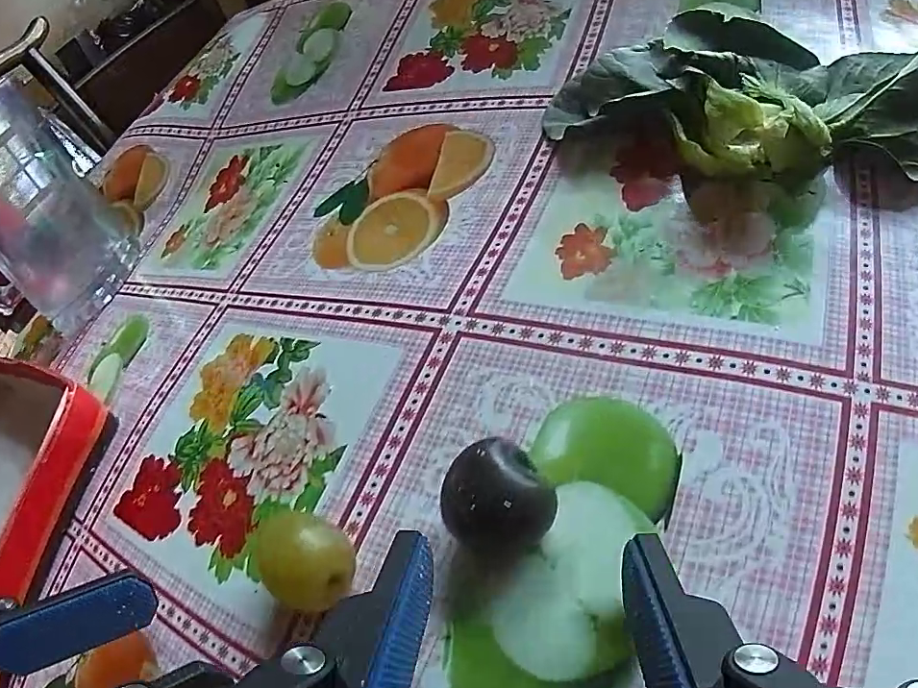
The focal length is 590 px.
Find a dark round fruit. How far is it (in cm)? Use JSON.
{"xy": [498, 507], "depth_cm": 12.7}
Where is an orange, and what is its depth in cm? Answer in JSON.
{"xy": [397, 226], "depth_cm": 22.7}
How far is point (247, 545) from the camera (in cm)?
16.2
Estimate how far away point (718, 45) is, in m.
0.199
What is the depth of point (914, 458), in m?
0.124
